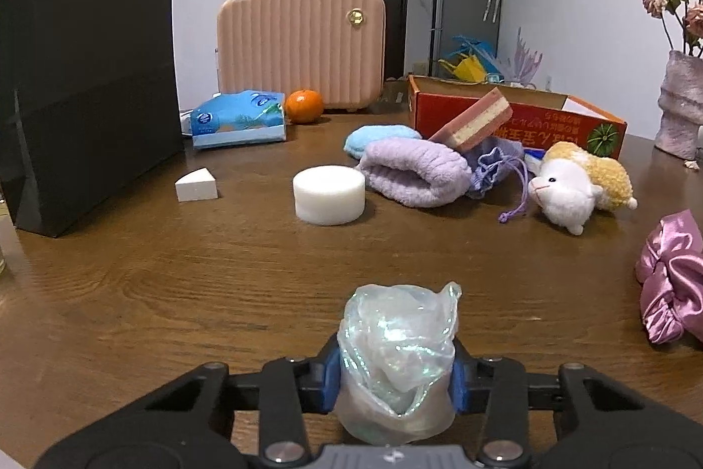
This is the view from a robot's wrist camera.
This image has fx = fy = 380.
is the white round sponge @ (328, 194) less than 3.7 centimeters across
True or false?
False

From the camera's point of view, does the pink layered sponge block @ (473, 119) need to move closer or farther to get to the translucent iridescent soft ball @ (398, 367)?
Closer

Relative to where the plush sheep @ (578, 189) is in the frame, is the translucent iridescent soft ball @ (398, 367) up or down?
Down

Horizontal position check: is the pink layered sponge block @ (473, 119) right or left of the white round sponge @ (328, 194) in the image?
Right

To reach where the red cardboard box @ (548, 129) sits, must the purple drawstring pouch @ (493, 164) move closer to the camera or farther from the camera?
Farther

To bring the plush sheep @ (578, 189) to the lilac rolled towel @ (415, 171), should the robot move it toward the left or the right side of the image?
Left

Going by the image alone, is the red cardboard box @ (548, 129) on the right or the left of the translucent iridescent soft ball @ (398, 367)?
Right

As seen in the frame, should the pink layered sponge block @ (473, 119) be carried up or down to reach the translucent iridescent soft ball @ (398, 367)?
Down

